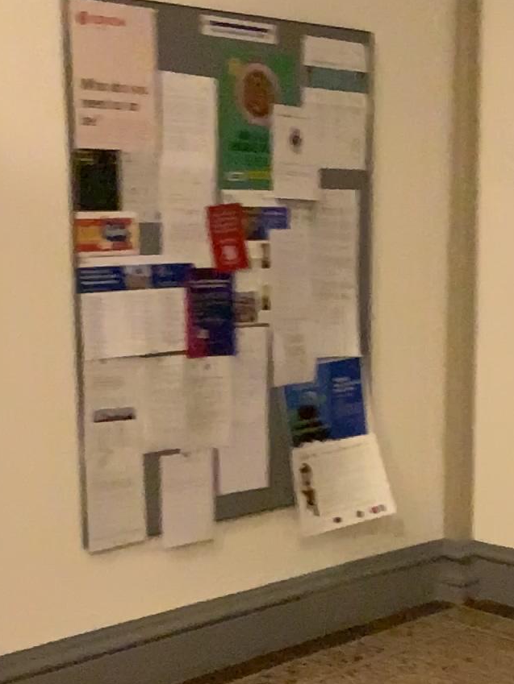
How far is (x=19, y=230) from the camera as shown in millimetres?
3710

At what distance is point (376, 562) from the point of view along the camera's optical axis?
185 inches

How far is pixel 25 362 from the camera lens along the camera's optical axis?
3751 millimetres

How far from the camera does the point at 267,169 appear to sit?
168 inches

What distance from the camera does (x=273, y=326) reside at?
434 cm

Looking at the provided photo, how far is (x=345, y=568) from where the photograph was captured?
460cm

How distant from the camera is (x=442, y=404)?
16.0 feet

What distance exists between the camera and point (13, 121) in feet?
12.1

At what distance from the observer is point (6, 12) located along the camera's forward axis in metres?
3.64

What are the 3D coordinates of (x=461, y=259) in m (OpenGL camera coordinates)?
(0.77, 0.31, -4.84)
